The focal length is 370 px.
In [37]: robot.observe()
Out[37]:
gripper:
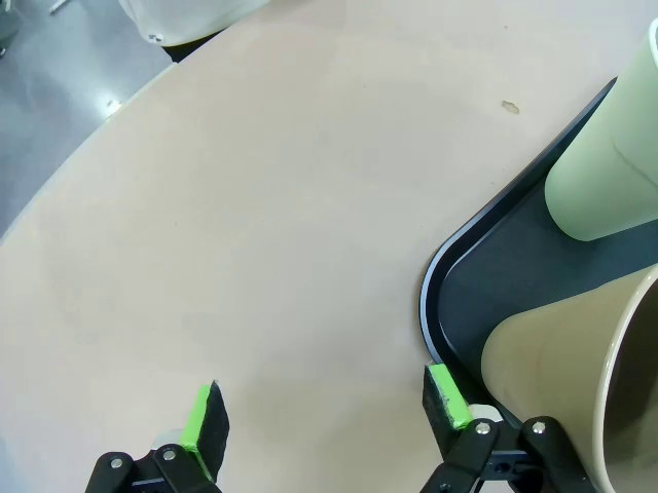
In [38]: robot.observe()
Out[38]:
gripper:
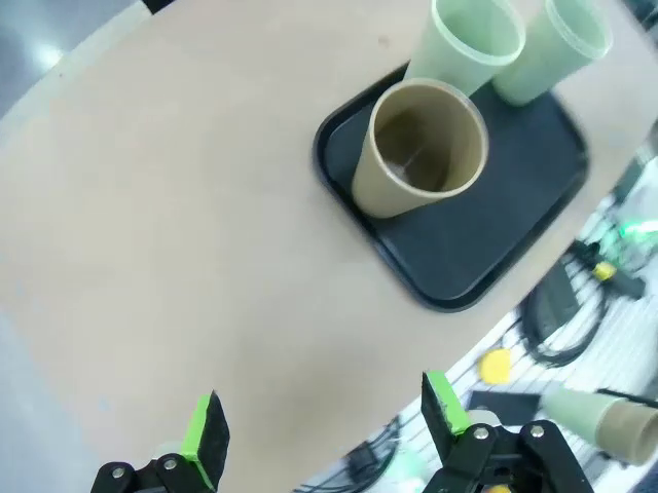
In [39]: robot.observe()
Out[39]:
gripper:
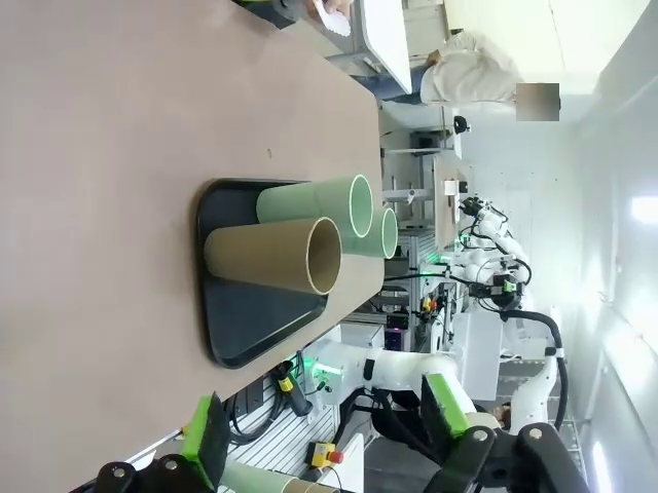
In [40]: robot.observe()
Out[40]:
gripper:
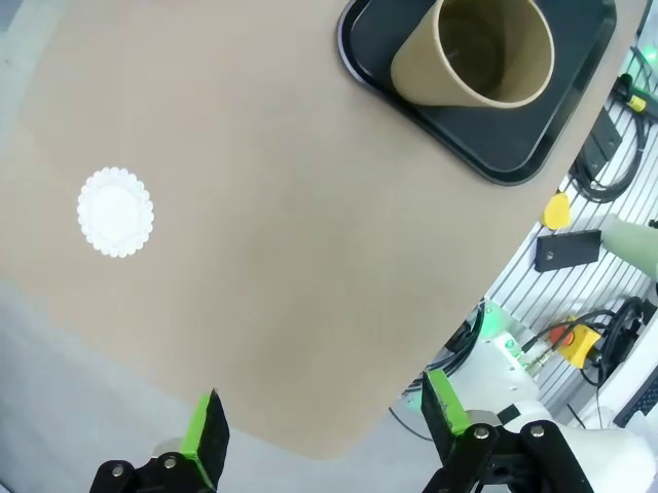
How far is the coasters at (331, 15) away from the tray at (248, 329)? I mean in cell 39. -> Around 571 millimetres.
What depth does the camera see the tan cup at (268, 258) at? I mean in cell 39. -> That's 397 millimetres.
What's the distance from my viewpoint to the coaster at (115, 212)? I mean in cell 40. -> Maybe 346 millimetres.
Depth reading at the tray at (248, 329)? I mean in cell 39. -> 535 millimetres or so.
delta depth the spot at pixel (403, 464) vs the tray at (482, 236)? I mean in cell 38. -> 109 millimetres behind.
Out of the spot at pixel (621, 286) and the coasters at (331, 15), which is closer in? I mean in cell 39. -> The nearer one is the coasters at (331, 15).
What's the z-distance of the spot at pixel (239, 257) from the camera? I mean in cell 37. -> Depth: 255 millimetres.
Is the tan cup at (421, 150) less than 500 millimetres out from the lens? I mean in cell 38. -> Yes.
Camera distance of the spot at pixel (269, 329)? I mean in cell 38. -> About 380 millimetres.
